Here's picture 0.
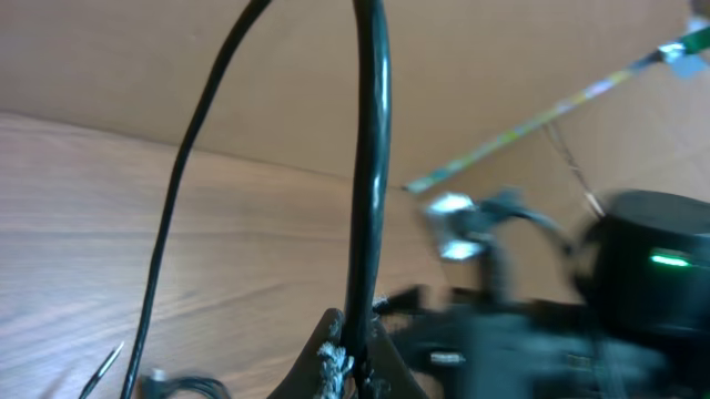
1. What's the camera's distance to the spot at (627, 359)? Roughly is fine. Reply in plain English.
That's 20 cm.
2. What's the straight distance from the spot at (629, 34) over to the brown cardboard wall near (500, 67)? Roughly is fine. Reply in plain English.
The distance is about 28 cm.
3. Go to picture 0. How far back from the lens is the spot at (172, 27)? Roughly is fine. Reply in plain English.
42 cm or so.
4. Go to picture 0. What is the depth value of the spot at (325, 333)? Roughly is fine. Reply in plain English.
Around 8 cm.
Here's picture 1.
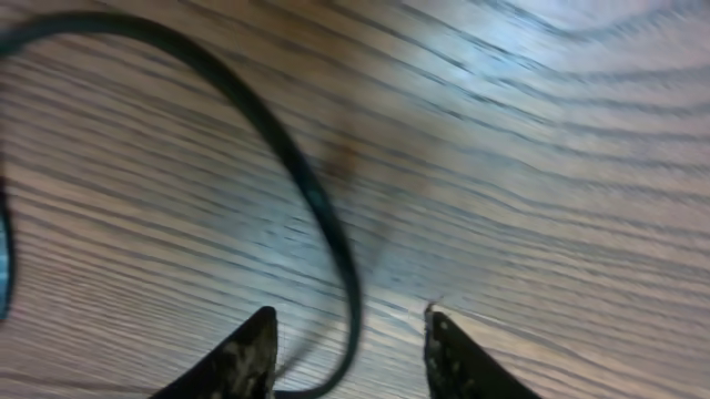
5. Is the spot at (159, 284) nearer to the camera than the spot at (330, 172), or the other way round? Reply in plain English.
The closer one is the spot at (330, 172).
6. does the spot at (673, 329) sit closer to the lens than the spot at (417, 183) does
No.
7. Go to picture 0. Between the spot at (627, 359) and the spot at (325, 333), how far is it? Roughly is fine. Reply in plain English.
Somewhere around 21 cm.
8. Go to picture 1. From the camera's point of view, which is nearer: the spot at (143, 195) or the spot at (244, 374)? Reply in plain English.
The spot at (244, 374), it seems.
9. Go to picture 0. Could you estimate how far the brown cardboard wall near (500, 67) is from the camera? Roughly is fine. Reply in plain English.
About 69 cm from the camera.
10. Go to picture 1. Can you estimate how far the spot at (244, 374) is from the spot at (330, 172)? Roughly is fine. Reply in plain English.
Approximately 6 cm.
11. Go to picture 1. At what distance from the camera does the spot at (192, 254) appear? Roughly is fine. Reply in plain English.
It's roughly 13 cm from the lens.
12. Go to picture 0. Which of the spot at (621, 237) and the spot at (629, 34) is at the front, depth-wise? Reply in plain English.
The spot at (621, 237).
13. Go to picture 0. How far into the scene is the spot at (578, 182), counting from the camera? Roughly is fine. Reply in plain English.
Close to 89 cm.
